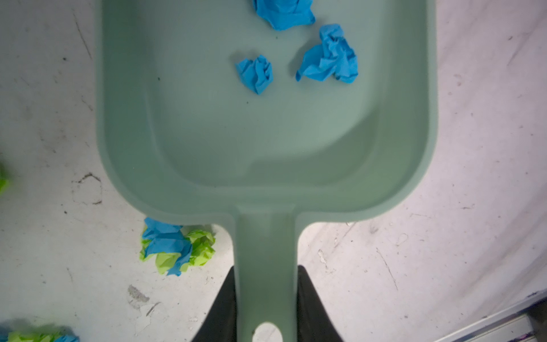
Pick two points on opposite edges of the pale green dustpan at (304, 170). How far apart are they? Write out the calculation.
Real span ≈ 12.8 cm
Endpoints: (106, 170), (425, 170)
Span in the image = 425 − 106 = 319 px
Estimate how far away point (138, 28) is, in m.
0.097
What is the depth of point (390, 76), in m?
0.097
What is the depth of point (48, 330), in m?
0.161
